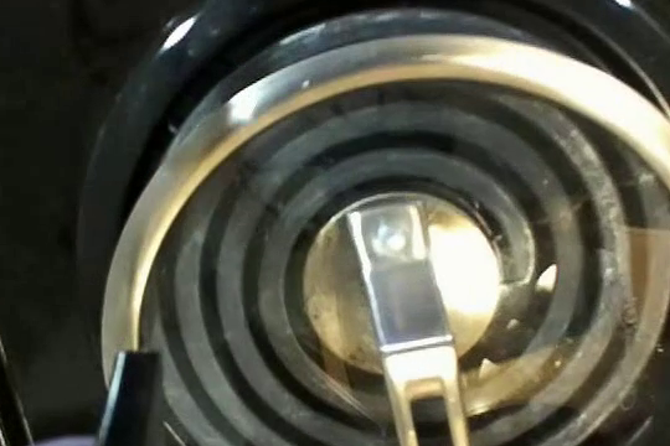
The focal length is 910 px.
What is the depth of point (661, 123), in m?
0.23
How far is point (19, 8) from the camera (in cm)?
24.8
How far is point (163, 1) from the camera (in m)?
0.25
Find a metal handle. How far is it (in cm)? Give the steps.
Position in the image: (412, 330)
Edges: (383, 374), (456, 359)
Apparent size = √((456 - 383)² + (374 - 359)²) = 75 px
Real size ≈ 1.8 cm
Depth = focal length · real size / apparent size = 910 · 1.8 / 75 = 21.8 cm
